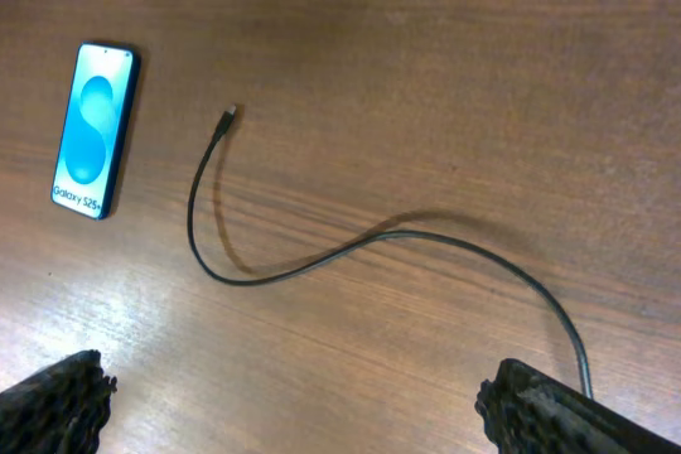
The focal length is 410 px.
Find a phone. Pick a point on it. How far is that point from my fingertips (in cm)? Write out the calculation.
Where the fingertips would meet: at (300, 376), depth ≈ 9.5 cm
Phone: at (107, 63), depth ≈ 37.8 cm
Ahead = object depth − fingertip depth = 37.8 − 9.5 = 28.3 cm
Right of the fingertips ≈ -18.0 cm
Down from the fingertips ≈ -18.5 cm
Straight-line distance = √(ahead² + right² + down²) = √(28.3² + (-18.0)² + (-18.5)²) = 38.3 cm
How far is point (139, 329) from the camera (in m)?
0.38
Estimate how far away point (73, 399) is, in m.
0.08
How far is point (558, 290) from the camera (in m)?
0.25
